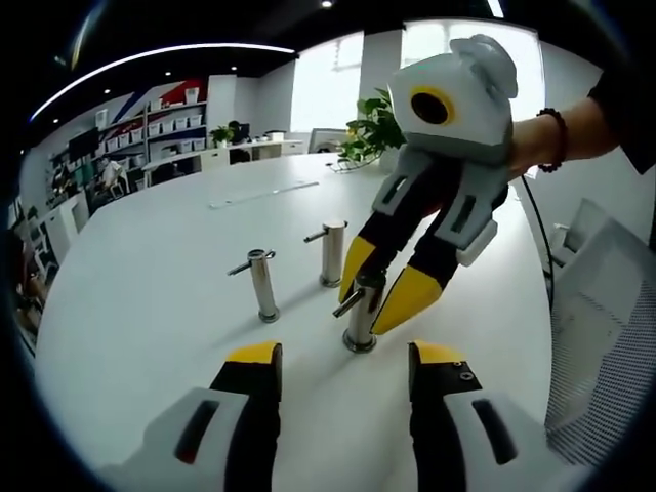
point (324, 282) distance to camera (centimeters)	22
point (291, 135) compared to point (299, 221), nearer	point (299, 221)
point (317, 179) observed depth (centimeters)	62
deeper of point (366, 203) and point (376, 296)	point (366, 203)
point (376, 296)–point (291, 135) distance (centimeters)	458
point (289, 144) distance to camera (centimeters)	300
